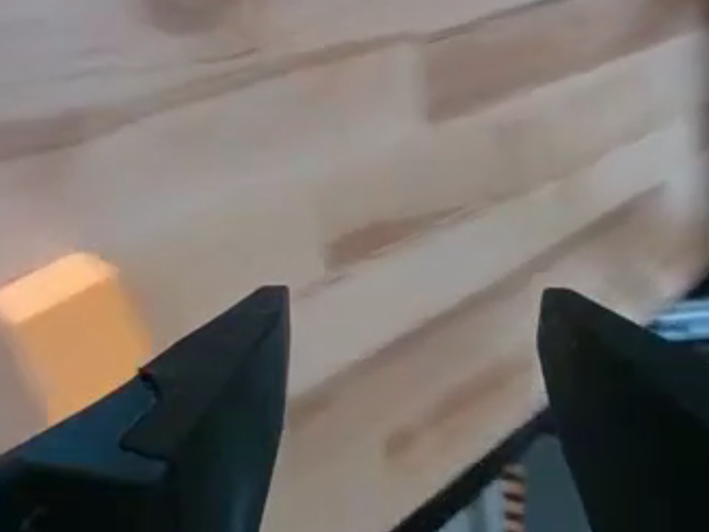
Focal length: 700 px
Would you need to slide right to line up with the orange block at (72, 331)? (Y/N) N
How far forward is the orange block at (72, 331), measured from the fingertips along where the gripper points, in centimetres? 6.8 centimetres
